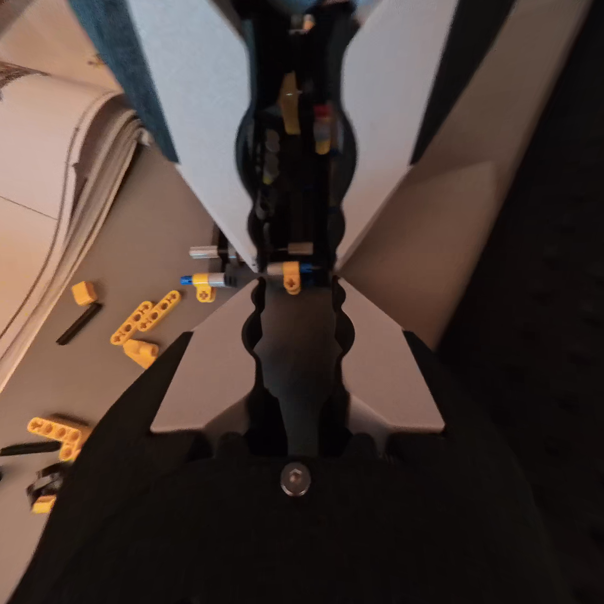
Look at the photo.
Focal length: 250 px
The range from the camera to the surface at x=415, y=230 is 0.163 m.
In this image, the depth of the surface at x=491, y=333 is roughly 0.127 m.
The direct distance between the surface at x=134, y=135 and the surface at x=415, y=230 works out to 0.207 m.
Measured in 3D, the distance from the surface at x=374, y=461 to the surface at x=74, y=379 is 0.179 m.
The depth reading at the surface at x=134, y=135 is 0.181 m.
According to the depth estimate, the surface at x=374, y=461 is 0.052 m from the camera.
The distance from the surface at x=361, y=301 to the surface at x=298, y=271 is 0.036 m.
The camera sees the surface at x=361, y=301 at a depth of 0.110 m.
